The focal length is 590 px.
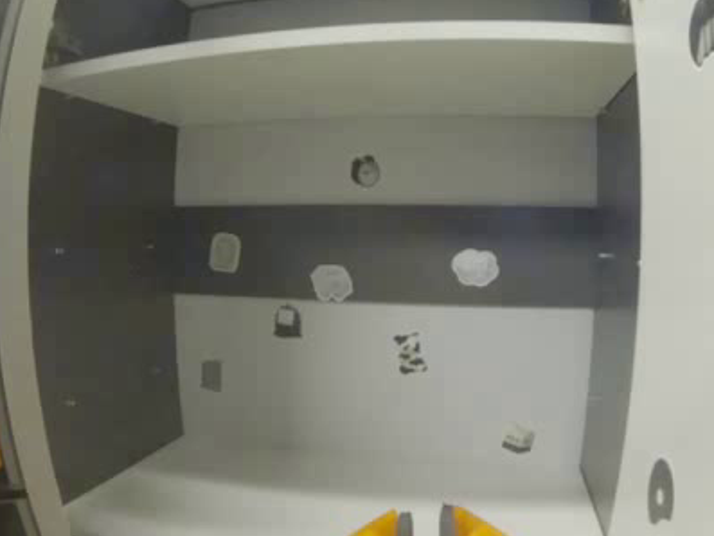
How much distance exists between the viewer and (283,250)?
680 mm

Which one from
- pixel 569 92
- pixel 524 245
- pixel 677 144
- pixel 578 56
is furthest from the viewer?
pixel 524 245

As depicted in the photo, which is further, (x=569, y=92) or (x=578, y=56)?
(x=569, y=92)

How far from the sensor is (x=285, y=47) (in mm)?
394

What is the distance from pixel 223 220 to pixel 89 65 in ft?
0.96

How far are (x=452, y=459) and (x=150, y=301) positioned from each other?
42.3 cm

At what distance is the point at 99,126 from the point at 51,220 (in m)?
0.13

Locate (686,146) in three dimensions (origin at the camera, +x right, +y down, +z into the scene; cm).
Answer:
(15.3, -6.6, 23.4)

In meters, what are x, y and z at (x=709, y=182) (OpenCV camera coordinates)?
(0.147, -0.042, 0.206)

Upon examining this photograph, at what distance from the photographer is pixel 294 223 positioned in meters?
0.68

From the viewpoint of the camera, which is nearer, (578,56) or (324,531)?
(578,56)

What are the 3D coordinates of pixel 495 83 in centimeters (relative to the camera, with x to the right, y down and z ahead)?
(11.7, -18.3, 46.6)

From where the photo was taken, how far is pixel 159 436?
2.193ft

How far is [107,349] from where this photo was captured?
22.99 inches

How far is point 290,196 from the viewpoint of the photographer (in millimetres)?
674

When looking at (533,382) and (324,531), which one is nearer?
(324,531)

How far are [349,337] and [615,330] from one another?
1.022 feet

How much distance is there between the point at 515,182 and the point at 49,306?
50.6cm

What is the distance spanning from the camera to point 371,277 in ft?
2.16

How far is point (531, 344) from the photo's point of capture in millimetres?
623

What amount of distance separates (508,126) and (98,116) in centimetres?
44.7

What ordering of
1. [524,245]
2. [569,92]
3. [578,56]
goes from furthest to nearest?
[524,245] > [569,92] > [578,56]

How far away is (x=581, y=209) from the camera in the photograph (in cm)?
59.4
